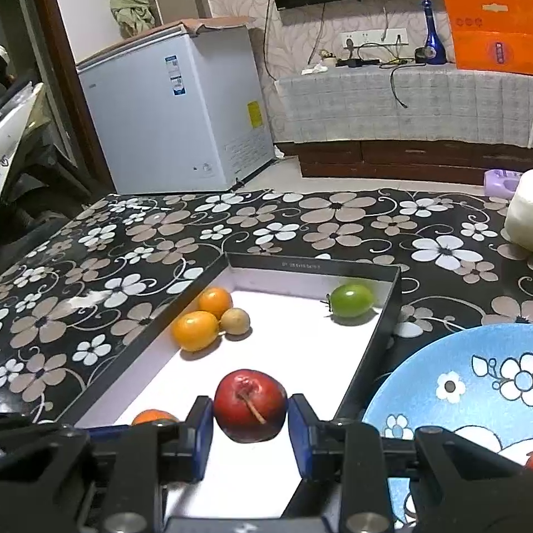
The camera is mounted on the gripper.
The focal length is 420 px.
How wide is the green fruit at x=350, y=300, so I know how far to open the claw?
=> 3.9cm
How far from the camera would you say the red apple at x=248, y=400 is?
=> 13.3cm
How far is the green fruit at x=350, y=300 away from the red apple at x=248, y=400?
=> 21.4cm
